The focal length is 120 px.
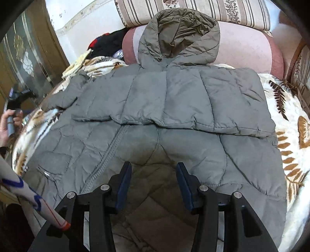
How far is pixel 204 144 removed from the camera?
0.466ft

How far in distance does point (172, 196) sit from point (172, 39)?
453mm

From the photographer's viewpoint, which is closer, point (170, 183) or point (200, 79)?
point (170, 183)

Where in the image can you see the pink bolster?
(244,46)

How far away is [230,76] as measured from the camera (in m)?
0.185

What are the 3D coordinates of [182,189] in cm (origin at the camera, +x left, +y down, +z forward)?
(-2.2, 4.1, 8.1)

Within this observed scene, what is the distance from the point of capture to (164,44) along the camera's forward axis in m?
0.341

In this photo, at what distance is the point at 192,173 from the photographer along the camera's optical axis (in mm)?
123

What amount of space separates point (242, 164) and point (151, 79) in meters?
0.223

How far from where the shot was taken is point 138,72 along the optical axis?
12.36 inches

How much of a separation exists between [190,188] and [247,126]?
0.417ft

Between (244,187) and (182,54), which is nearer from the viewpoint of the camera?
(244,187)

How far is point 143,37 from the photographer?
0.314 m

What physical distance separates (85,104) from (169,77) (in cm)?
18.5

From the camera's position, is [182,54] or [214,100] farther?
[182,54]

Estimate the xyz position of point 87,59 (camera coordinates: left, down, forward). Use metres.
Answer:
(0.456, -0.511, 0.613)

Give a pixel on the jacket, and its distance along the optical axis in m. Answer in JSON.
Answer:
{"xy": [174, 108], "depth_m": 0.168}

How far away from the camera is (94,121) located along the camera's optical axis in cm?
21.2

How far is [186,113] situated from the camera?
0.156 m
